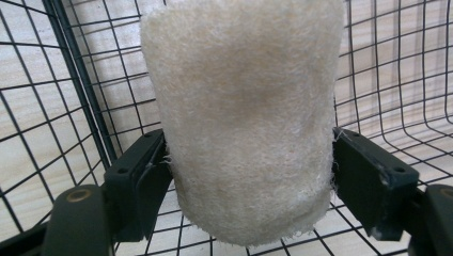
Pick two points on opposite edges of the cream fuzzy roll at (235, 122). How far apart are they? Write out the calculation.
Actual size ≈ 4.8 cm
Edge pixels: (161, 122), (333, 122)
Apparent size = 333 − 161 = 172 px
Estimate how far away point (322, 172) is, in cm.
6.6
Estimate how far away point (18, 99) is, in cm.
11.2
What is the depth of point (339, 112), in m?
0.133
